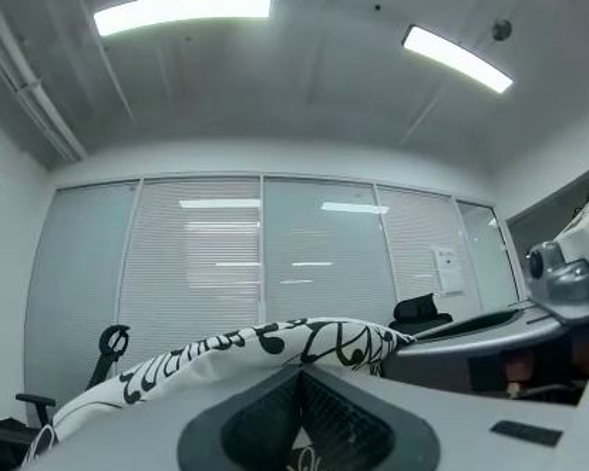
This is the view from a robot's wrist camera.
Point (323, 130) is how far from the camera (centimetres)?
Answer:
226.3 cm
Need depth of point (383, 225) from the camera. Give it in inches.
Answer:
73.8 in
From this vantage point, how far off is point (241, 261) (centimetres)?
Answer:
156.2 cm
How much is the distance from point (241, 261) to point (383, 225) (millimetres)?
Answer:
1279 mm
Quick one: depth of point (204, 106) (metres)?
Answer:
2.181 m
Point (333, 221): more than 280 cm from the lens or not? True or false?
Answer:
false
